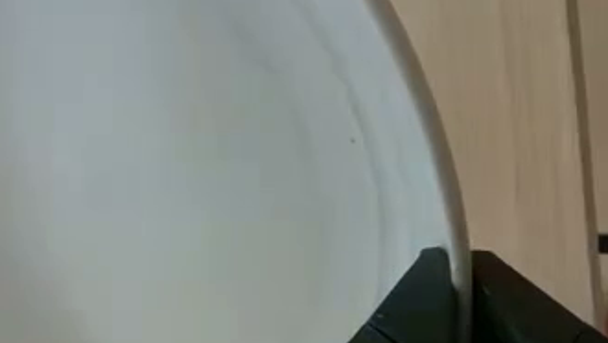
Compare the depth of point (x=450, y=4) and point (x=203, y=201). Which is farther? point (x=450, y=4)
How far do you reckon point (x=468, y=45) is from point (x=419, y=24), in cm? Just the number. 2.0
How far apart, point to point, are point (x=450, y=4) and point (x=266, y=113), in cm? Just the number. 9.6
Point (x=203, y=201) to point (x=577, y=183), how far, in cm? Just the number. 11.2
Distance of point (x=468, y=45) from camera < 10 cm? No
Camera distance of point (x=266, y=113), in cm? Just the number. 12.8
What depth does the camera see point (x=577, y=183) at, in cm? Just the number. 17.6
